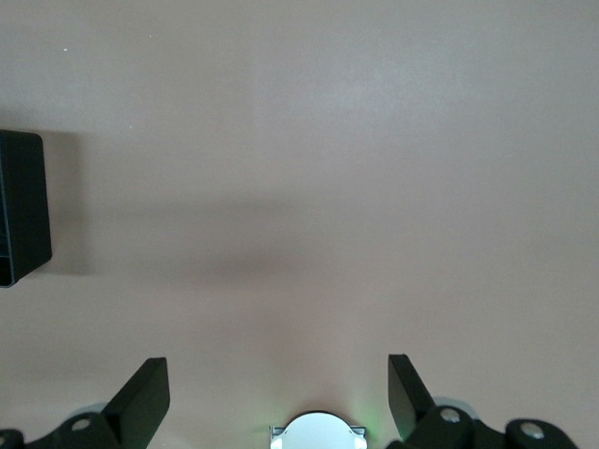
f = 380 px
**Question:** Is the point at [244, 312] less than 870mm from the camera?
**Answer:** Yep

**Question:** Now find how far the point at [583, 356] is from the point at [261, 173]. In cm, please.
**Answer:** Roughly 66.7cm

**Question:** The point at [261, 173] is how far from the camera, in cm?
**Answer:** Roughly 61.8cm

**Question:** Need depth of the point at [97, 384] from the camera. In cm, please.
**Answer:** Roughly 72.7cm

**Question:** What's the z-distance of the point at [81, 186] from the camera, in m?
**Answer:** Roughly 0.636m

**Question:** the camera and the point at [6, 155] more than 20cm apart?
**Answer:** Yep

